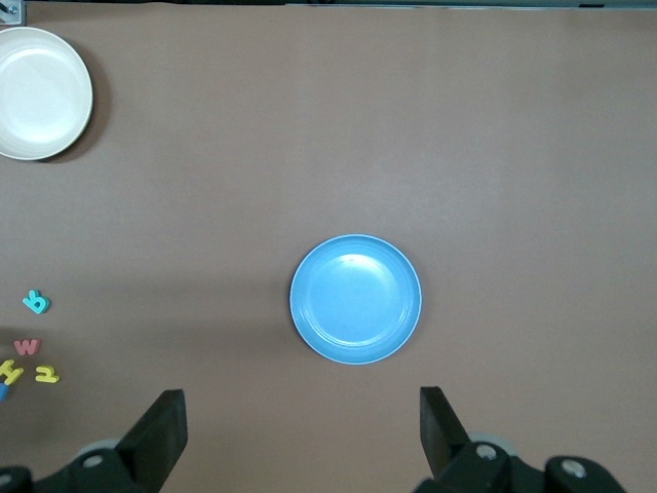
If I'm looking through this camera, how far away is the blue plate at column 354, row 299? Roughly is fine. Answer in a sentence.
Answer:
Relative to the camera, the blue plate at column 354, row 299 sits at a depth of 61 cm.
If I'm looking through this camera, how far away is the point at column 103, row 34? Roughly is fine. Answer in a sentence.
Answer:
Relative to the camera, the point at column 103, row 34 sits at a depth of 61 cm.
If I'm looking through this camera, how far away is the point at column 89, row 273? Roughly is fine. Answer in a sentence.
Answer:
Relative to the camera, the point at column 89, row 273 sits at a depth of 63 cm.
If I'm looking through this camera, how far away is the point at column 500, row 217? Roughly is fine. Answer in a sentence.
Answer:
Relative to the camera, the point at column 500, row 217 sits at a depth of 61 cm.
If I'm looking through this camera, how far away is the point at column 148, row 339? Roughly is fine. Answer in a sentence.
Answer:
Relative to the camera, the point at column 148, row 339 sits at a depth of 63 cm.
